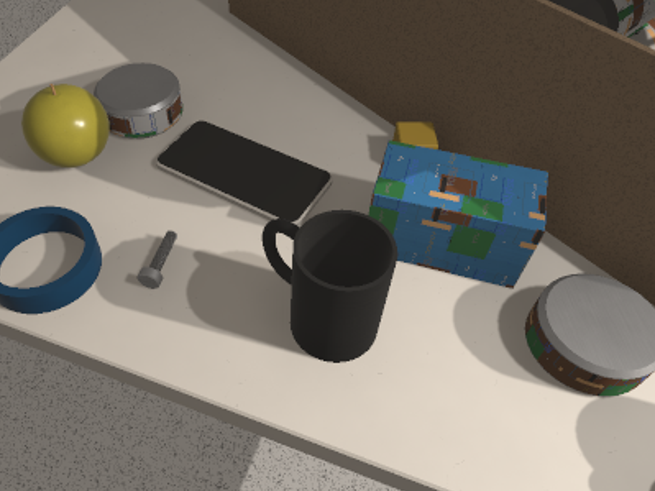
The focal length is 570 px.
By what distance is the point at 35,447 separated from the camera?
1.206 meters

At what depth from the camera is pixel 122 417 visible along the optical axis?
1267mm

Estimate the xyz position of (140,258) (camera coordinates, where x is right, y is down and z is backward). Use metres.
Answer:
(-0.157, 0.011, -0.465)

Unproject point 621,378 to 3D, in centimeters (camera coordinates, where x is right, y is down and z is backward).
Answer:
(18.9, 8.7, -39.5)

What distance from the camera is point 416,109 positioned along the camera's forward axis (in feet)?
1.828

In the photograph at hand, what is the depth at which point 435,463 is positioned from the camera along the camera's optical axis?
1.243ft

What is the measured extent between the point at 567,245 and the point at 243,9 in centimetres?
44.9

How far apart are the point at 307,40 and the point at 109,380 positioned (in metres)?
1.016

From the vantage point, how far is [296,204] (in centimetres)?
50.4

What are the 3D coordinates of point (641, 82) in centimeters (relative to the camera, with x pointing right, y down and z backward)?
(19.8, -10.4, -39.6)

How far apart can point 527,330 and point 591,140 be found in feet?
0.476

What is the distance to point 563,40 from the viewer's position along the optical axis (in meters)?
0.419

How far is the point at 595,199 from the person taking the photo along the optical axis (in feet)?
1.523

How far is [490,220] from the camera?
0.424m

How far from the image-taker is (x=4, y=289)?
0.408 m
